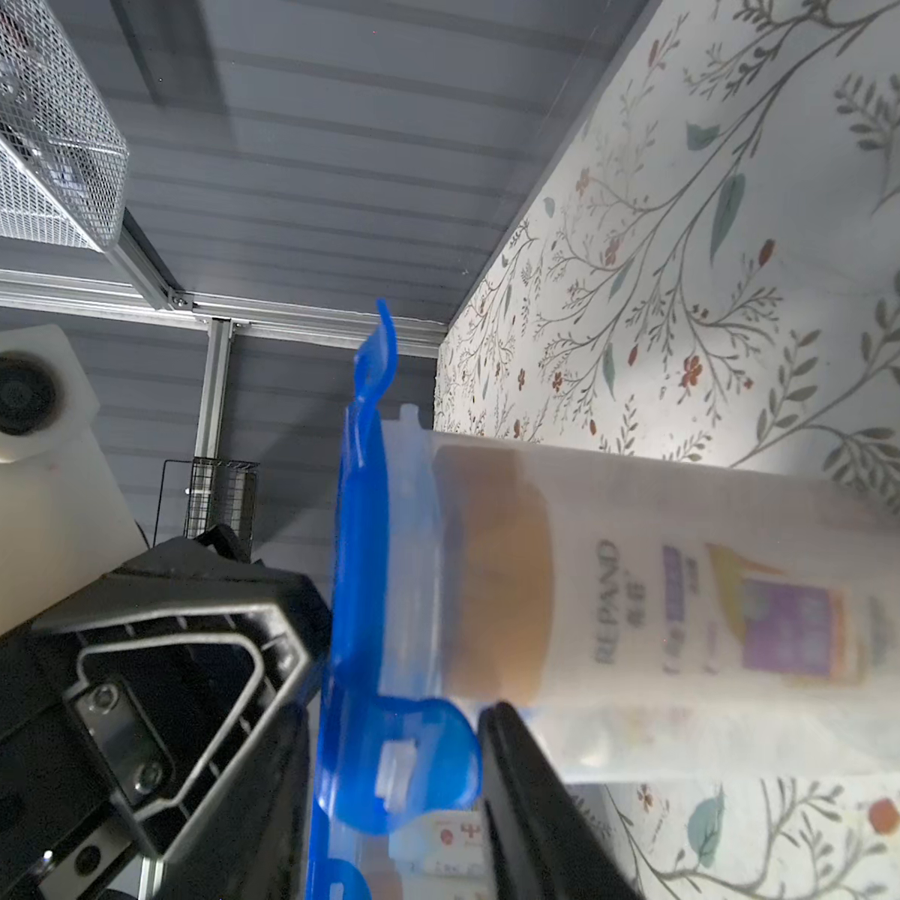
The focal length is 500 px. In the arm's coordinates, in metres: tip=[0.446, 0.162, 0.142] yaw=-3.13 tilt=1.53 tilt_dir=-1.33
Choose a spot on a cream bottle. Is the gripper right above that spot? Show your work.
Cream bottle: pixel (715, 616)
Going straight down, the gripper lands at: (558, 743)
Gap right in the picture ≈ 0.017 m
Gap up in the picture ≈ 0.019 m
Picture right, in the arm's axes = (cos(yaw), sin(yaw)) = (cos(-3.13), sin(-3.13)) = (-1.000, -0.012)
Picture up, in the arm's axes = (-sin(yaw), cos(yaw)) = (0.012, -1.000)
Move = gap right × picture right + gap up × picture up = 0.017 × (-1.000, -0.012) + 0.019 × (0.012, -1.000) = (-0.017, -0.019) m
Goal = tip + move = (0.446, 0.162) + (-0.017, -0.019) = (0.429, 0.143) m
Distance to move = √((-0.017)² + (-0.019)²) = 0.025 m
Lined up (within 0.02 m)? 0.025 ≥ 0.02, so no
